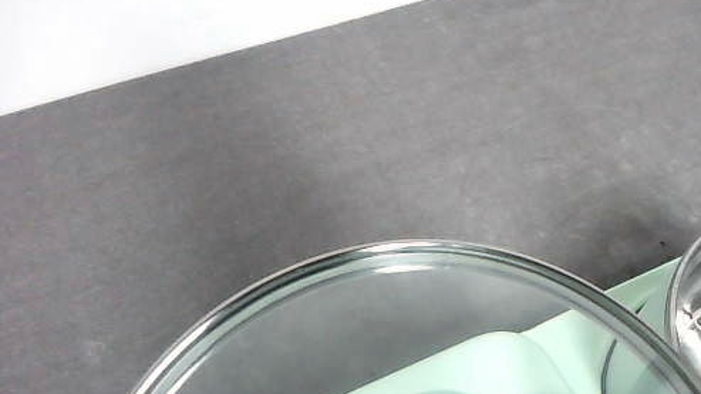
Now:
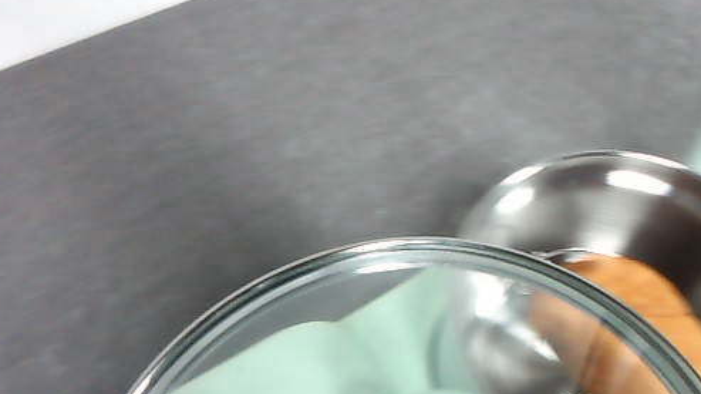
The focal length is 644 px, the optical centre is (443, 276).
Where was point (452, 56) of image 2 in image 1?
[614, 92]
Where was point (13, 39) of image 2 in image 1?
[213, 33]
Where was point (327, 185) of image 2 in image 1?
[490, 203]
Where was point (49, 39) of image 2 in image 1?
[242, 37]
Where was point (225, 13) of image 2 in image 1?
[401, 30]
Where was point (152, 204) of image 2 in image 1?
[328, 202]
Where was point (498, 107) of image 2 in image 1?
[657, 146]
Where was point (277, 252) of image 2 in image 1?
hidden
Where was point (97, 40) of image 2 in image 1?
[284, 43]
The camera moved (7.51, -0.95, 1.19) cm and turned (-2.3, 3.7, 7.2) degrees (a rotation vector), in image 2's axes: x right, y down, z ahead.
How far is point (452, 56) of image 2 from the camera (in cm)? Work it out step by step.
Same point in image 1: (614, 92)
Lens distortion: small
Corrected for the turn = (614, 92) rotated by (2.3, -3.7, -7.2) degrees = (546, 49)
Disparity in x = 546 - 452 = 94 px
Pixels from centre = 546 - 443 = 103 px
Depth = (focal length * move right - pixels from centre * move ahead) / disparity = (644 * 7.51 - 103 * 1.19) / 94 = (4836.44 - 122.57) / 94 = 4713.87 / 94 = 50.1 cm
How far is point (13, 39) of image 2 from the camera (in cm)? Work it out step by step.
Same point in image 1: (213, 33)
Lens distortion: small
Corrected for the turn = (213, 33) rotated by (2.3, -3.7, -7.2) degrees = (129, 31)
Disparity in x = 129 - 13 = 116 px
Pixels from centre = 129 - 443 = -314 px
Depth = (focal length * move right - pixels from centre * move ahead) / disparity = (644 * 7.51 - (-314) * 1.19) / 116 = (4836.44 - (-373.66)) / 116 = 5210.1 / 116 = 44.9 cm
